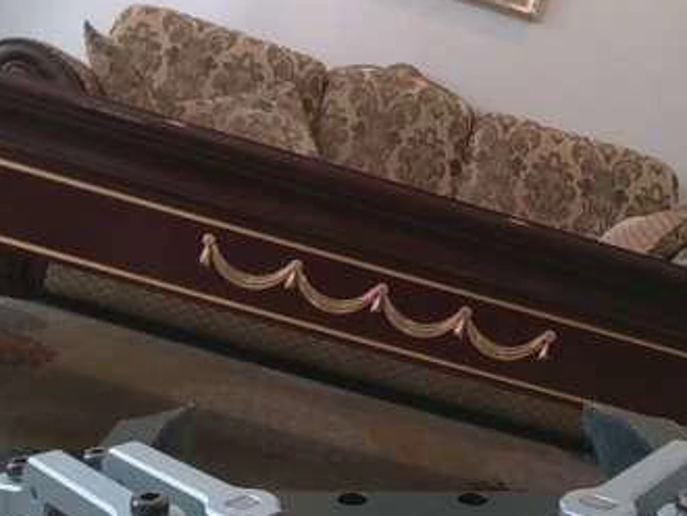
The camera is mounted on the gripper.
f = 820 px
closest between the spot at pixel [123, 319] and the spot at pixel [28, 442]: The spot at pixel [28, 442]
the spot at pixel [490, 123] distance to camera: 2.8 meters
further back: the spot at pixel [406, 165] or the spot at pixel [71, 200]: The spot at pixel [406, 165]
the spot at pixel [671, 107] depth from viewpoint: 3.1 meters
measured depth of the spot at pixel [379, 94]: 2.8 meters
3D distance between the spot at pixel [490, 123] and the spot at pixel [28, 442]: 2.0 meters
